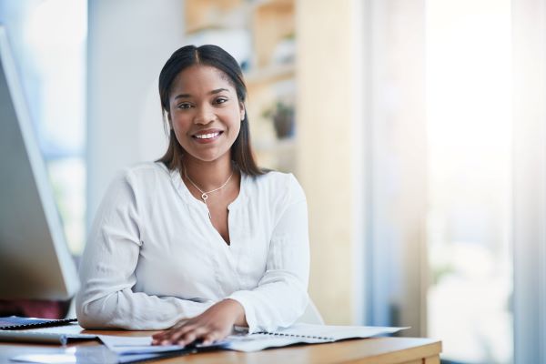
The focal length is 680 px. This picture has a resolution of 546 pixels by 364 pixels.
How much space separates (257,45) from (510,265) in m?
1.78

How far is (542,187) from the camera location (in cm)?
226

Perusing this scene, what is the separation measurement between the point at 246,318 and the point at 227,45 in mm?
2765

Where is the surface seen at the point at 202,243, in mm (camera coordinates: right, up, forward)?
(-142, -124, 1380)

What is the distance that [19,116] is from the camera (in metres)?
1.10

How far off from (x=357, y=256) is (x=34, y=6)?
2.74 meters

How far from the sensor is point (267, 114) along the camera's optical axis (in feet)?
11.5

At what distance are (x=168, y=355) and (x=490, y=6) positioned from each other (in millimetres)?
2069

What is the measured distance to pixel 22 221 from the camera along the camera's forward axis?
1149 millimetres

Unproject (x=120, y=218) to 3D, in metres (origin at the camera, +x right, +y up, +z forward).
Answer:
(-0.30, -0.07, 1.35)

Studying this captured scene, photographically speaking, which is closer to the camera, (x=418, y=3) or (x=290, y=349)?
(x=290, y=349)

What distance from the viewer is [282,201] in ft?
4.92

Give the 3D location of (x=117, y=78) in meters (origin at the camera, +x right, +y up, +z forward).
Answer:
(-0.99, 0.66, 4.38)

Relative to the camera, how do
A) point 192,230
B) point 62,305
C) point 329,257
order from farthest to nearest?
point 329,257
point 62,305
point 192,230

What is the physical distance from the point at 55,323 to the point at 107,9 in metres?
3.44

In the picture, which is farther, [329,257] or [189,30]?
[189,30]

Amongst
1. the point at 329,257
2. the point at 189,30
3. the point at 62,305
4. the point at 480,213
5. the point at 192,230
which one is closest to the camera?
the point at 192,230

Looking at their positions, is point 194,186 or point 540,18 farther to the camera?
point 540,18

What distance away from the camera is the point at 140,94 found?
4375 mm

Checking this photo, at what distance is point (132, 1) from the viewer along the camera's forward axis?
173 inches

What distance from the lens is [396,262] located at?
2.87 m

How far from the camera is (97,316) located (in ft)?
4.14

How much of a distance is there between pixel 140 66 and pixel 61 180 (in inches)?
34.9
